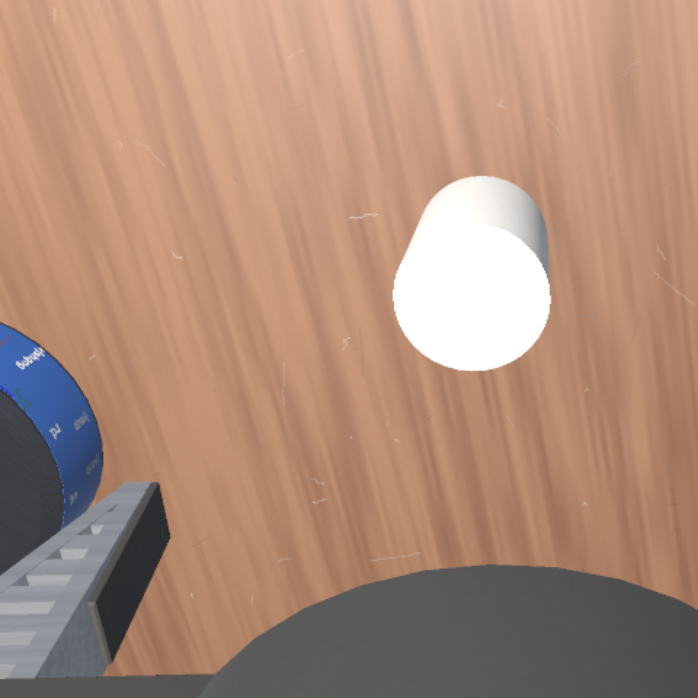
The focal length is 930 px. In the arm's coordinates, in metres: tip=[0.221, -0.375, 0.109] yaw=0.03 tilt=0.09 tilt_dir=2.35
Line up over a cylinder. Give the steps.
Cylinder: pixel (476, 275)
Going straight down, the gripper lands at: (503, 324)
Offset right in the image: about -0.007 m
Offset up in the image: about 0.012 m
Image right, in the arm's axes = (cos(yaw), sin(yaw)) = (cos(0.03), sin(0.03)) = (1.000, 0.030)
Image up, in the arm's axes = (-sin(yaw), cos(yaw)) = (-0.030, 1.000)
Move = offset right * image right + offset up * image up = -0.007 * (1.000, 0.030) + 0.012 * (-0.030, 1.000) = (-0.007, 0.012) m
Goal = tip + move = (0.221, -0.375) + (-0.007, 0.012) = (0.214, -0.363) m
Length of the move = sqrt((-0.007)^2 + 0.012^2) = 0.014 m
Lined up before the move (within 0.02 m)? 0.014 < 0.02, so yes
